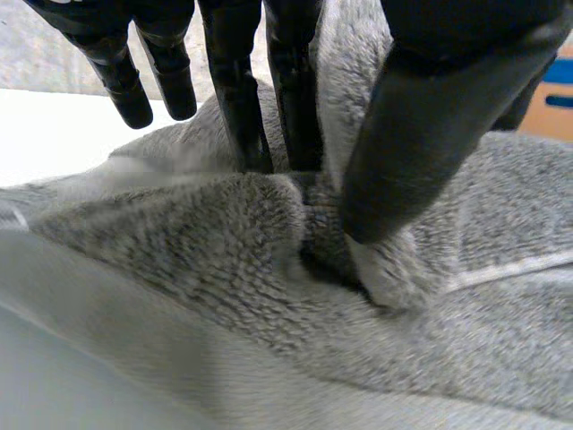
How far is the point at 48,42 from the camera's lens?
1.671ft

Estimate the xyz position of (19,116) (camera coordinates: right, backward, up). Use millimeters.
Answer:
(-319, -414, 120)

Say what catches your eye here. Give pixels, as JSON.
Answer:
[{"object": "towel", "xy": [224, 269]}]

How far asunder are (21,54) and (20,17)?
0.155 feet

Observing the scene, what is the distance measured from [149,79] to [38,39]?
15.7 centimetres

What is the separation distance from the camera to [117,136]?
0.444m

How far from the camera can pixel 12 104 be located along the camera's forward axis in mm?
442

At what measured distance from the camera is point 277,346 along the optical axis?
0.402ft

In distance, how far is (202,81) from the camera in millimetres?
639

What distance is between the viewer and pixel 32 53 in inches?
19.88

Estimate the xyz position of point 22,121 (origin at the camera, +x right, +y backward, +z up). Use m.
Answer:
(-0.309, -0.406, 0.113)

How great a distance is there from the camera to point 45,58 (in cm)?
51.4

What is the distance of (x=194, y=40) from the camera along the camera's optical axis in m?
0.606
